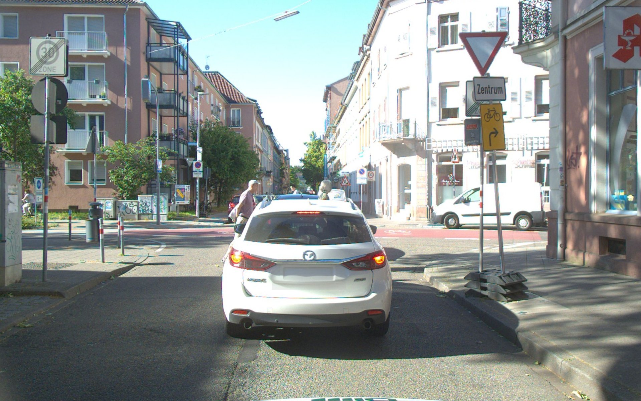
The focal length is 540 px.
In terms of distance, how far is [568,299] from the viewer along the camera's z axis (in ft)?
23.2

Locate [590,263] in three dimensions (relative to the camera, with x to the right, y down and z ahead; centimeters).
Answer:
(472, 113, 961)

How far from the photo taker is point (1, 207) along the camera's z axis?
27.4 feet

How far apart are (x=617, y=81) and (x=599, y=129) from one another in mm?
873

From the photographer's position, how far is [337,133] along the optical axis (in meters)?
78.8

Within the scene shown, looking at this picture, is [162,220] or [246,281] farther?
[162,220]

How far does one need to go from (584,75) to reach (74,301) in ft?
31.0

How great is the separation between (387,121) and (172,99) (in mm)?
13455

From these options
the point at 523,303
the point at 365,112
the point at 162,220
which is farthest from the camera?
the point at 365,112

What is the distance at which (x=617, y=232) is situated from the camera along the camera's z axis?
8.81 m

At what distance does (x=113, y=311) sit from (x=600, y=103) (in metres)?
8.57

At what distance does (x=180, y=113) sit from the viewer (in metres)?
35.3

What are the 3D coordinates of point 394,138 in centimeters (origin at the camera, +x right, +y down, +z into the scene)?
(390, -319, 3061)

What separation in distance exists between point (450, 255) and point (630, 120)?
5.23m

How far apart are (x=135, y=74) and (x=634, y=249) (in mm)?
30290

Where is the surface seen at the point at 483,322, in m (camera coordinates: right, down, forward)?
(1.98, 1.50, 6.74)

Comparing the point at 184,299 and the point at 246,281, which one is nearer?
the point at 246,281

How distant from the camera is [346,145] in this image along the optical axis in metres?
63.3

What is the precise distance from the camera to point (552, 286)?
7955 mm

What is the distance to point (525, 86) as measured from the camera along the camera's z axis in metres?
27.3

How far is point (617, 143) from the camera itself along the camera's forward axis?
31.0 feet

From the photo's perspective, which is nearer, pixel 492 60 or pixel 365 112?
pixel 492 60

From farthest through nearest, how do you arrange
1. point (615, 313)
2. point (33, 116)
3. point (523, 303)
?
point (33, 116) → point (523, 303) → point (615, 313)
